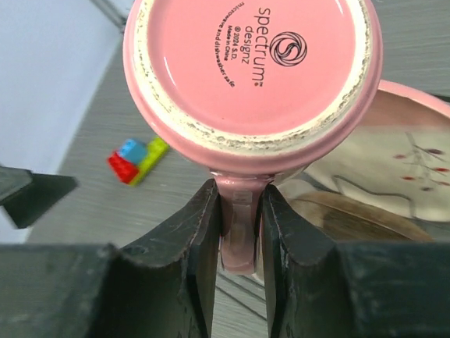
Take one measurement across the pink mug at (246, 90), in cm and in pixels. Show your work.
True size ≈ 7.6 cm
Endpoints: (131, 10), (330, 149)
Size in the image = √((330 − 131)² + (149 − 10)²) = 243 px
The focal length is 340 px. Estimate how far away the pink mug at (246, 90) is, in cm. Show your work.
Distance from the camera = focal length × true size ÷ size in the image = 340 × 7.6 ÷ 243 = 10.6 cm
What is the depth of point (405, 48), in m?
0.484
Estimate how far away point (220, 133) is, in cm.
9.8
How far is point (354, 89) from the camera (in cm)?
10.0
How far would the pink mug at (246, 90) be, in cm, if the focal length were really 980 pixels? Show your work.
Distance from the camera = focal length × true size ÷ size in the image = 980 × 7.6 ÷ 243 = 30.7 cm
